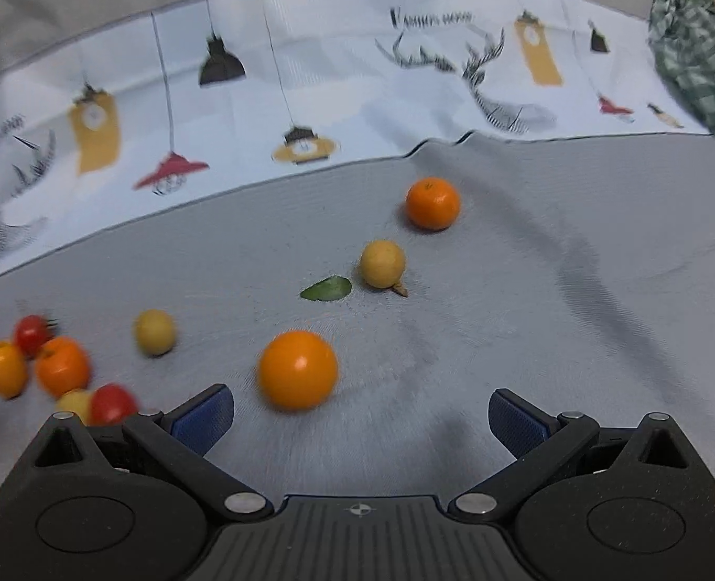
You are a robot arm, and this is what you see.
How far back from the lens is the spot at pixel (469, 109) (millimeters)? Tell me briefly.

Approximately 379 millimeters.

How far back from the lens is the spot at pixel (296, 53) (millimeters)? Tell me briefly.

414 millimeters, roughly.

Find the depth of the spot at pixel (123, 398). In millimeters, please. Tell me briefly.

About 173 millimeters.

distance camera the spot at pixel (626, 375)
In millimeters, please. Tell me briefly.

Close to 179 millimeters.

